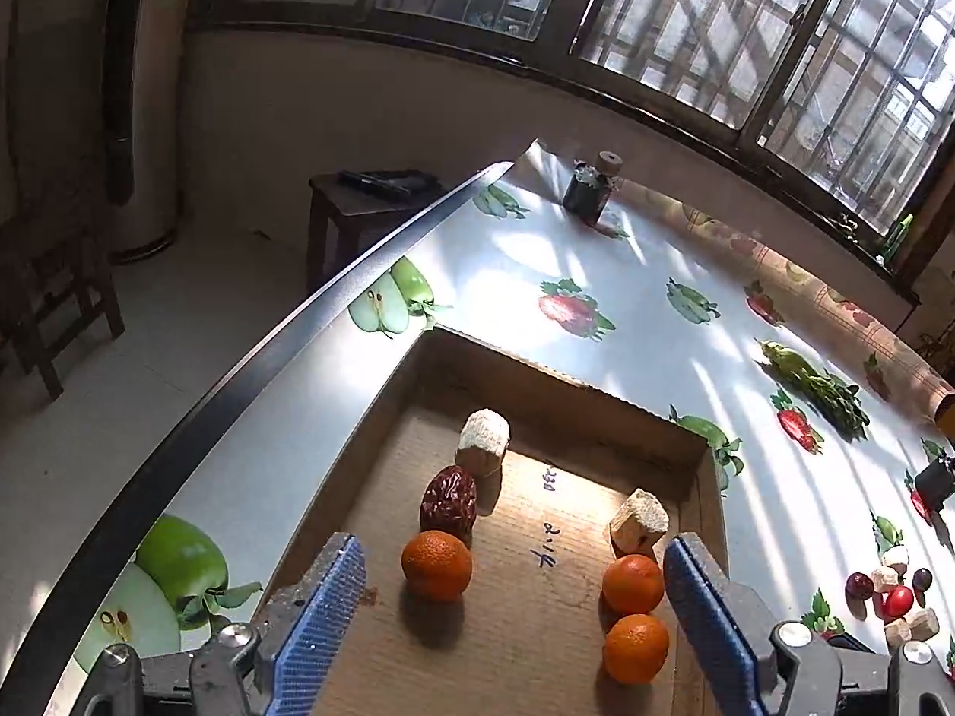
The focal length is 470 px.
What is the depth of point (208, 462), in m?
0.186
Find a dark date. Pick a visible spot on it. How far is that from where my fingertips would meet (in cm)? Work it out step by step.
Where the fingertips would meet: pixel (514, 533), depth: about 13.1 cm
Dark date: pixel (451, 498), depth: about 22.0 cm
Ahead = object depth - fingertip depth = 22.0 - 13.1 = 8.9 cm
Right of the fingertips: about -3.1 cm
Down from the fingertips: about 0.7 cm
Total distance = sqrt(ahead^2 + right^2 + down^2) = sqrt(8.9^2 + (-3.1)^2 + 0.7^2) = 9.5 cm
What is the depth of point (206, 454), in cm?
18.7
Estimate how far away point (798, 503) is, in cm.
34.5
